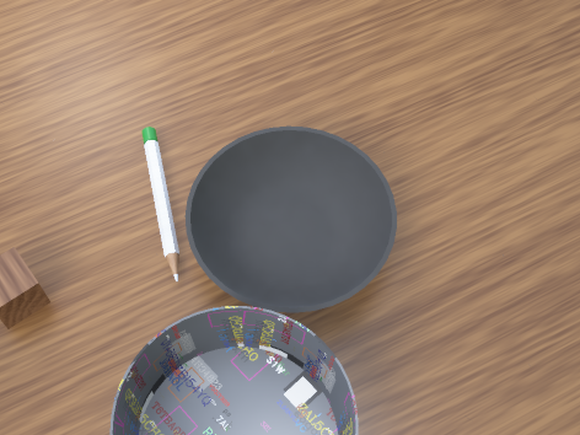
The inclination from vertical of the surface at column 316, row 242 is 90 degrees.
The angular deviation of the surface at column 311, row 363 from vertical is 7 degrees.
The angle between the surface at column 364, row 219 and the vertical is 46 degrees.
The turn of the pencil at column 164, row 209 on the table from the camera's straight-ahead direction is 15 degrees.
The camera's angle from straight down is 28 degrees.
